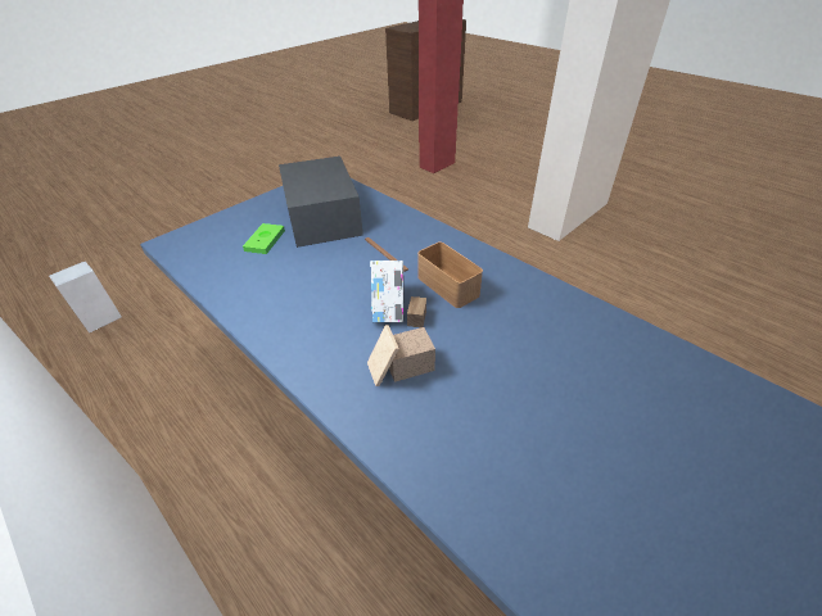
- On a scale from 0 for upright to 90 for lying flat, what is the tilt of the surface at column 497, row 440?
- approximately 90 deg
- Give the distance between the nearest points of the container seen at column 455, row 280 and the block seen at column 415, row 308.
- approximately 2 inches
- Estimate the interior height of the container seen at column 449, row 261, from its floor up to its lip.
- approximately 2 inches
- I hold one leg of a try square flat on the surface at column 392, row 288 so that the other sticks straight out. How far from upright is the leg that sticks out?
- approximately 56 deg
